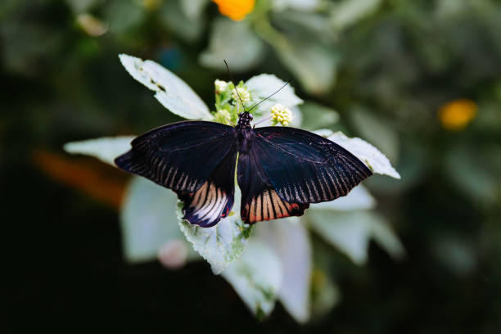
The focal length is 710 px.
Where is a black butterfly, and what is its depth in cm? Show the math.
Location: (259, 168)
Opposite edges: (115, 160), (367, 175)
Size in the image = sqrt((367 - 115)^2 + (175 - 160)^2) = 252 px
Actual size: about 10.5 cm
Depth = focal length * actual size / size in the image = 710 * 10.5 / 252 = 29.6 cm
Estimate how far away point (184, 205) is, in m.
0.301
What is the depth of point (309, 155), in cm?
29.5
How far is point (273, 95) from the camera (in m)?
0.323
